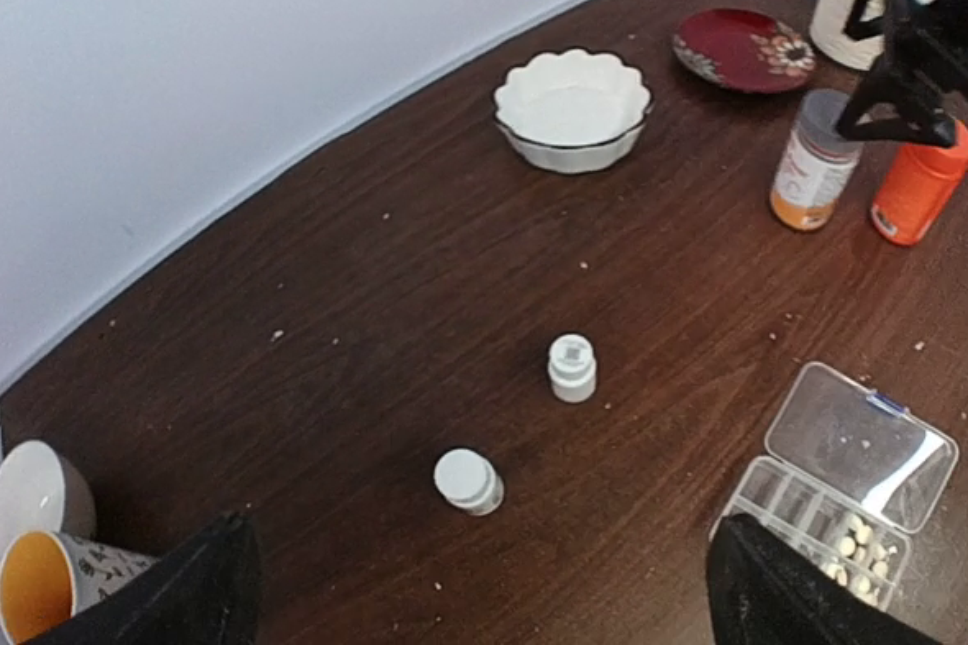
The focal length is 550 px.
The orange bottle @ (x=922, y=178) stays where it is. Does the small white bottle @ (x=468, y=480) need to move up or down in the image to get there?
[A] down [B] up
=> B
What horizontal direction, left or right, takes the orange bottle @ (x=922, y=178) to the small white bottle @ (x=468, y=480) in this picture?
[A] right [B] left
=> B
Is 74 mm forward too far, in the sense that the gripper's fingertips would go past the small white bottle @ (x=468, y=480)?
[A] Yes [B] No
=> B
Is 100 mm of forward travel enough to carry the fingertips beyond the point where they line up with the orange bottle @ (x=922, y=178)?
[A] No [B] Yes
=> A
